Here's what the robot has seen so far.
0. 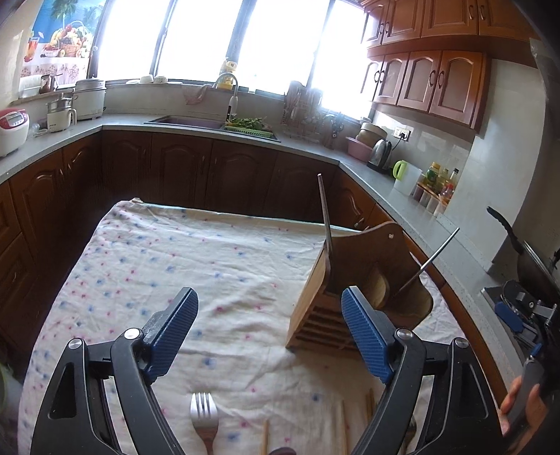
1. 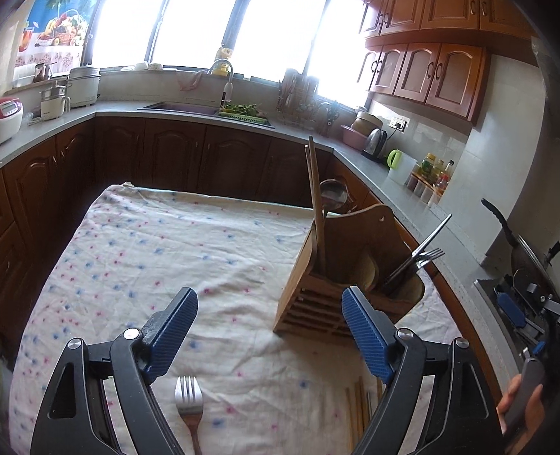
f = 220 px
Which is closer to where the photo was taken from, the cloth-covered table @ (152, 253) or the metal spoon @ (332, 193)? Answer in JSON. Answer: {"estimate": "metal spoon"}
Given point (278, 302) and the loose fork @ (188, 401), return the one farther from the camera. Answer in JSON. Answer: {"estimate": "point (278, 302)"}
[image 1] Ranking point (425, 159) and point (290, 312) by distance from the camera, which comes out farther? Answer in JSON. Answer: {"estimate": "point (425, 159)"}
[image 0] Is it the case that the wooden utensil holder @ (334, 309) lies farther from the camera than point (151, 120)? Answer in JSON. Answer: {"estimate": false}
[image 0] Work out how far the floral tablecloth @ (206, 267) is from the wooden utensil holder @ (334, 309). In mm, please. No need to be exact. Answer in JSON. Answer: {"estimate_mm": 222}
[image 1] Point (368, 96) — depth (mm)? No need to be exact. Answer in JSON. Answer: {"estimate_mm": 1668}
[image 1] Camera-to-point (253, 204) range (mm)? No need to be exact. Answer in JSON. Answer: {"estimate_mm": 484}
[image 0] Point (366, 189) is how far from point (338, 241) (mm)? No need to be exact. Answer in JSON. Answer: {"estimate_mm": 783}
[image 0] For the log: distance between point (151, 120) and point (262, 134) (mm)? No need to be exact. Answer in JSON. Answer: {"estimate_mm": 700}
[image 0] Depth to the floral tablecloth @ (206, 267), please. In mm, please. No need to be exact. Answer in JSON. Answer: {"estimate_mm": 347}
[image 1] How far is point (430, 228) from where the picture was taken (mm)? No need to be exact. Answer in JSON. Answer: {"estimate_mm": 640}
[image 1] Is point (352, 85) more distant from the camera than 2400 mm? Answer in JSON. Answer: {"estimate": false}
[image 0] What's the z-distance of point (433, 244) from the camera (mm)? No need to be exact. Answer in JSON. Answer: {"estimate_mm": 579}
